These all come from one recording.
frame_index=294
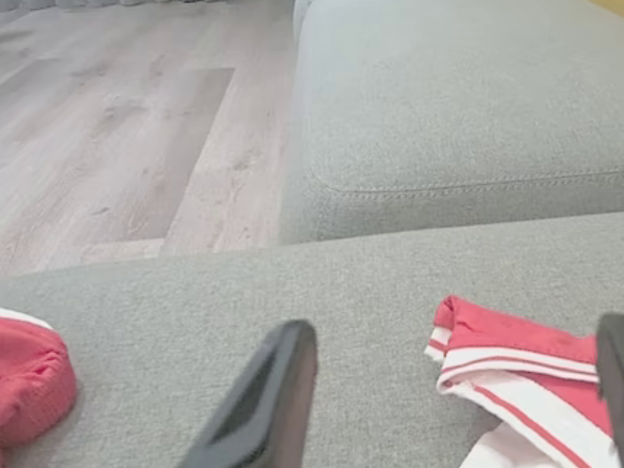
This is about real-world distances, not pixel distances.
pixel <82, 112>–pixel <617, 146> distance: 5.8ft.
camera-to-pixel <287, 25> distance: 9.9ft.
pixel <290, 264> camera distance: 1.5ft.
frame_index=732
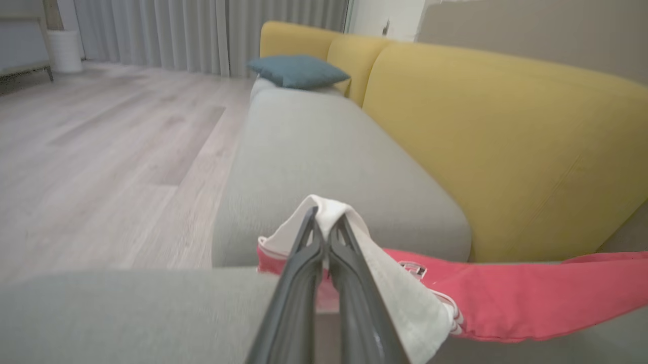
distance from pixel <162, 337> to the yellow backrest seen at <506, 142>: 2.2ft.
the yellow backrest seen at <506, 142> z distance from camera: 1.8ft.
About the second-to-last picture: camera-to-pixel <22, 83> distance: 8.1ft.
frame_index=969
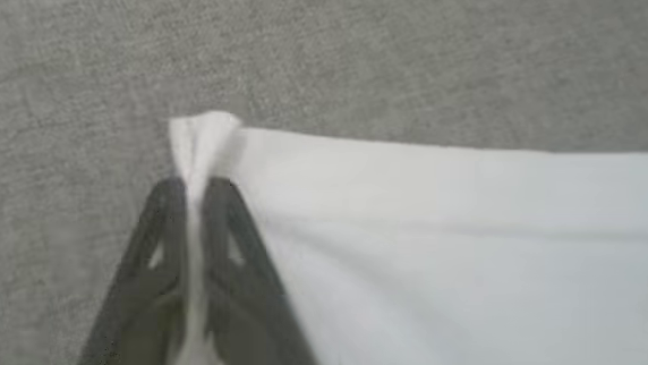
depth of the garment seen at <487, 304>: 0.3ft.
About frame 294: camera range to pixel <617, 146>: 2.1ft.
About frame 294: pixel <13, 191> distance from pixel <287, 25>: 5.4ft.
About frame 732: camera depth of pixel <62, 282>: 0.9ft.
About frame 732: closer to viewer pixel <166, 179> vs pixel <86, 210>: Pixel <86, 210>.
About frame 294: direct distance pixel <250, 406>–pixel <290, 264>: 1.2ft.
